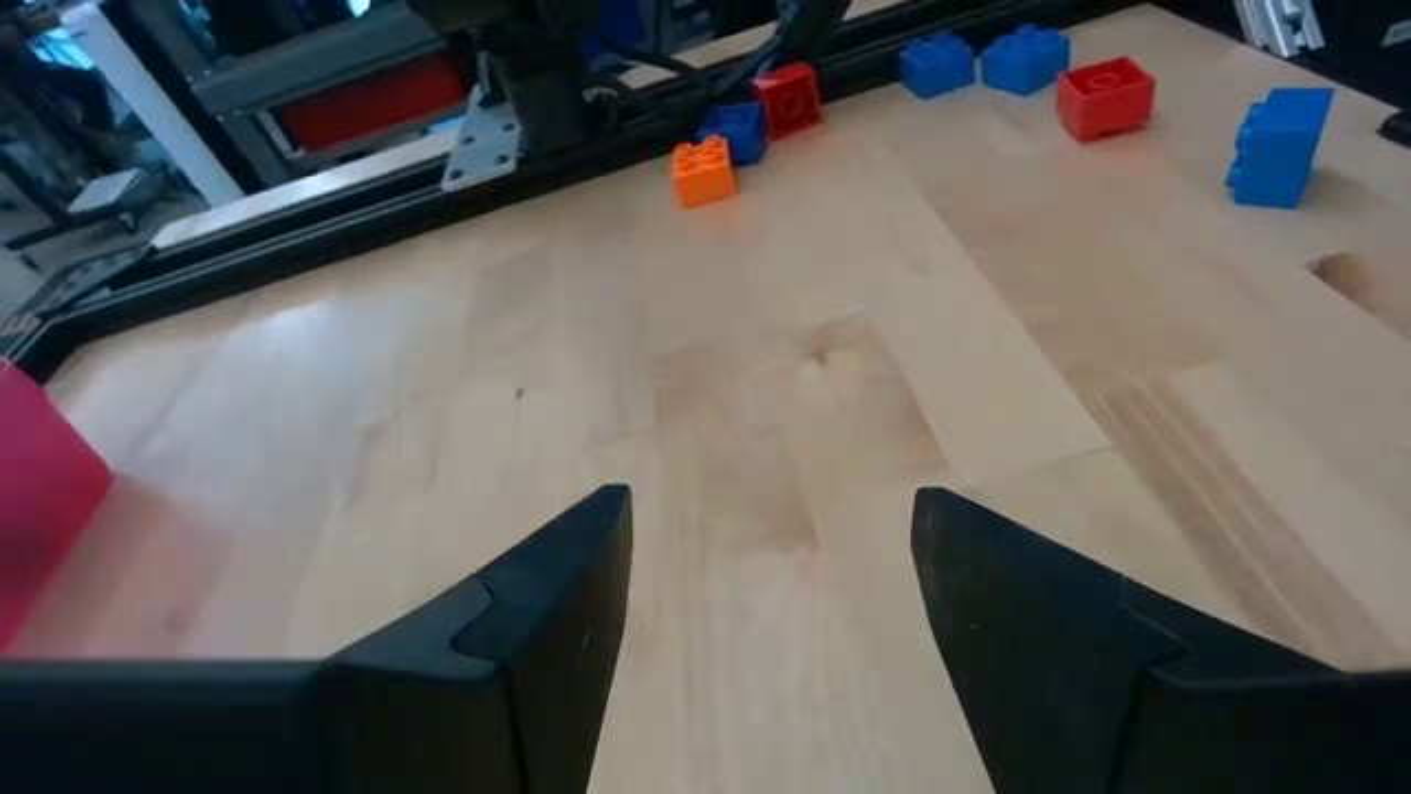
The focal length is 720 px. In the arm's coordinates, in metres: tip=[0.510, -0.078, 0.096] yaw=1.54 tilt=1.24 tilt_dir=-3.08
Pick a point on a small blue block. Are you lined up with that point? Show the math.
Small blue block: at (1282, 131)
Spot straight below the gripper: (860, 783)
Error right in the picture ≈ 0.185 m
Error up in the picture ≈ 0.184 m
Picture right, in the arm's axes = (cos(yaw), sin(yaw)) = (cos(1.54), sin(1.54)) = (0.031, 1.000)
Picture up, in the arm's axes = (-sin(yaw), cos(yaw)) = (-1.000, 0.031)
Move = error right · picture right + error up · picture up = 0.185 · (0.031, 1.000) + 0.184 · (-1.000, 0.031) = (-0.178, 0.191) m
Goal = tip + move = (0.510, -0.078) + (-0.178, 0.191) = (0.332, 0.113) m
Distance to move = √((-0.178)² + 0.191²) = 0.261 m
Lined up (within 0.02 m)? 0.261 ≥ 0.02, so no
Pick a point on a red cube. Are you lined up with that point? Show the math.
Red cube: at (1105, 89)
Spot straight below the gripper: (860, 783)
Error right in the picture ≈ 0.159 m
Error up in the picture ≈ 0.265 m
Picture right, in the arm's axes = (cos(yaw), sin(yaw)) = (cos(1.54), sin(1.54)) = (0.031, 1.000)
Picture up, in the arm's axes = (-sin(yaw), cos(yaw)) = (-1.000, 0.031)
Move = error right · picture right + error up · picture up = 0.159 · (0.031, 1.000) + 0.265 · (-1.000, 0.031) = (-0.260, 0.167) m
Goal = tip + move = (0.510, -0.078) + (-0.260, 0.167) = (0.250, 0.089) m
Distance to move = √((-0.260)² + 0.167²) = 0.309 m
Lined up (within 0.02 m)? 0.309 ≥ 0.02, so no
